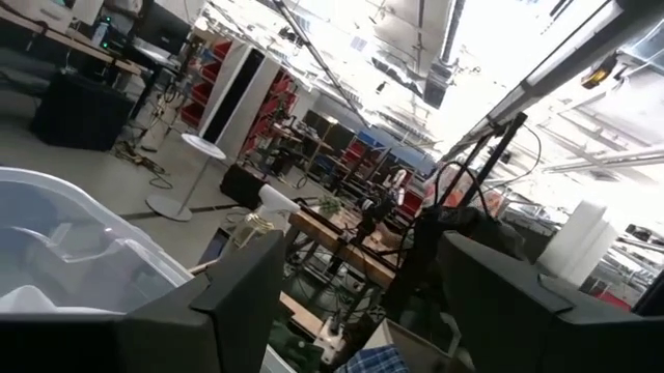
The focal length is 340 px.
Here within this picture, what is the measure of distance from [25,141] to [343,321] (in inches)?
118.54

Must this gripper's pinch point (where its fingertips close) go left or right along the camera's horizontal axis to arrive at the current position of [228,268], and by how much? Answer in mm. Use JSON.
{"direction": "left", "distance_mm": 34}

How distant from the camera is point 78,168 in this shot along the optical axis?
8.653ft

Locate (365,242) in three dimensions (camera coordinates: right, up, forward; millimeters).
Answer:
(181, -311, 1941)

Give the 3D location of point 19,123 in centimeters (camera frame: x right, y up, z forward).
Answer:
(-257.6, 53.5, 271.8)

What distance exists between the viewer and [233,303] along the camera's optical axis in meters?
0.066

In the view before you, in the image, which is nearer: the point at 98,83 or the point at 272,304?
the point at 272,304

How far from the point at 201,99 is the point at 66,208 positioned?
16.546 ft

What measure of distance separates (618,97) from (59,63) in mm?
5231

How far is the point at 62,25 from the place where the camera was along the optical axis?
2.649 meters

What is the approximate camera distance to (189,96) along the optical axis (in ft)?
15.989

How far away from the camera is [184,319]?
0.055 m

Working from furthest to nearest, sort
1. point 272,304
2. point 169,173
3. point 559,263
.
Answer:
point 559,263
point 169,173
point 272,304

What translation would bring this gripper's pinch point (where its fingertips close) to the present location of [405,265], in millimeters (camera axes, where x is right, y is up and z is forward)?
(139, -142, 595)

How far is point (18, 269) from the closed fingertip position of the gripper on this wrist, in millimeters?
335

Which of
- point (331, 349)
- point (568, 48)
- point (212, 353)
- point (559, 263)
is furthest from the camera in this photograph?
point (559, 263)

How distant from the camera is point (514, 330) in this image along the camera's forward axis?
0.068 metres

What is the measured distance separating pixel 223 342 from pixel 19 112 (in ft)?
13.058

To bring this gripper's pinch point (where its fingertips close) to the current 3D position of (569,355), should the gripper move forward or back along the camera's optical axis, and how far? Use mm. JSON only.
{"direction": "back", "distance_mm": 55}

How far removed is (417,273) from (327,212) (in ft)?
4.776

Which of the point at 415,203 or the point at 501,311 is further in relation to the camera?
the point at 415,203

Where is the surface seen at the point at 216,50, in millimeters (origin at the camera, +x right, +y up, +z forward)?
(-1710, 2017, 4845)

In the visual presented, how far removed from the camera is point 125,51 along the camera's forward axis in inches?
133.60

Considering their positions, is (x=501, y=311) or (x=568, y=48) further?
(x=568, y=48)

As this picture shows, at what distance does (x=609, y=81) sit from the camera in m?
3.116

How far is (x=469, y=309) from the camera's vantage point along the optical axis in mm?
86

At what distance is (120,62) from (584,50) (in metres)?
3.656
